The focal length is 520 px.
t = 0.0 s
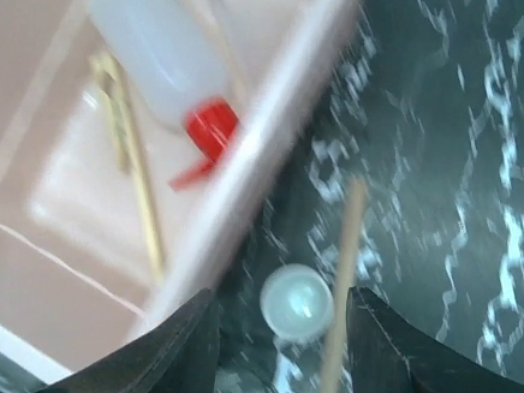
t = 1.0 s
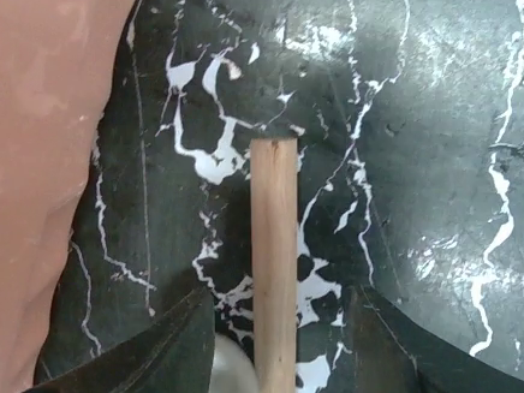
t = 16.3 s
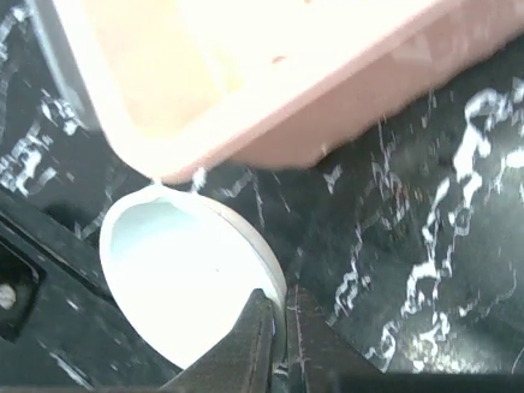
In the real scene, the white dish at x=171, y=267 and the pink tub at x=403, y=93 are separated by 18.4 cm, point to point.
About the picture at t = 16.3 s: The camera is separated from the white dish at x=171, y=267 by 16.4 cm.
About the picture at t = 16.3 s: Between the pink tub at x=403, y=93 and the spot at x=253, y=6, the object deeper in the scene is the spot at x=253, y=6.
